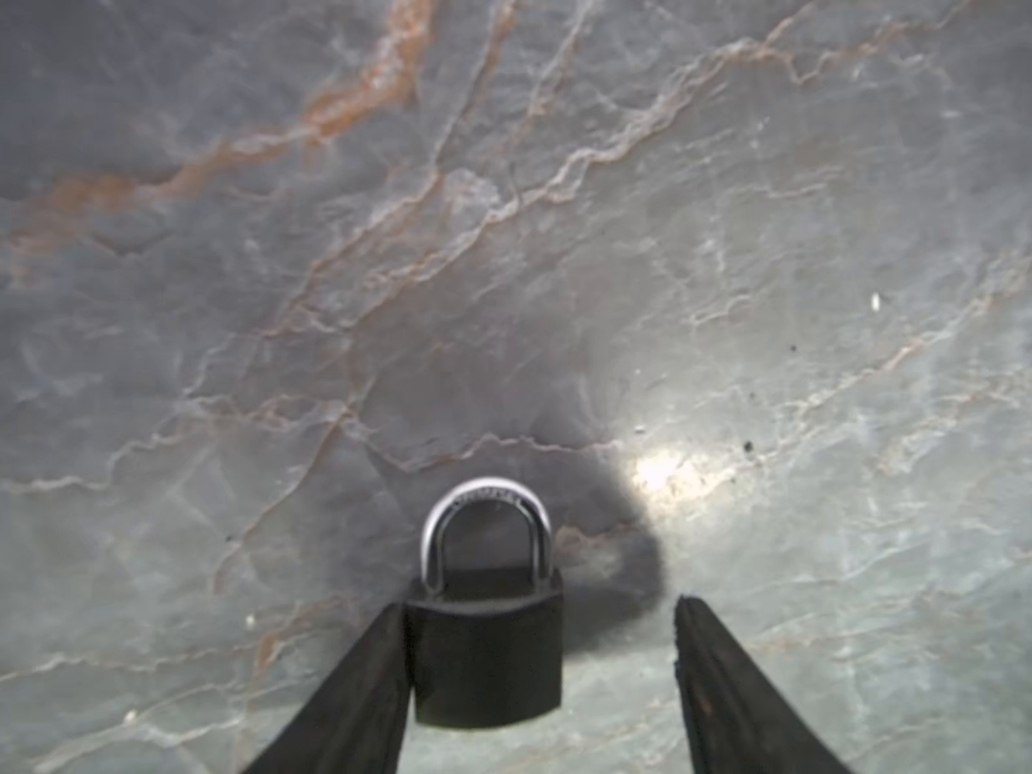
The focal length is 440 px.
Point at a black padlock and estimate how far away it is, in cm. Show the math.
Pixel: (482, 616)
Edges: (407, 603), (562, 603)
Span in pixels = 562 − 407 = 155 px
Physical span ≈ 3.2 cm
Depth = focal length × physical span ÷ span in pixels = 440 × 3.2 ÷ 155 = 9.1 cm
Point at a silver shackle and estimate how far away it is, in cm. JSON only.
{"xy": [490, 487], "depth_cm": 9.3}
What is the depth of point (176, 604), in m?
0.091
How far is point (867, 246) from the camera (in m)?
0.093
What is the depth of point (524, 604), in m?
0.087
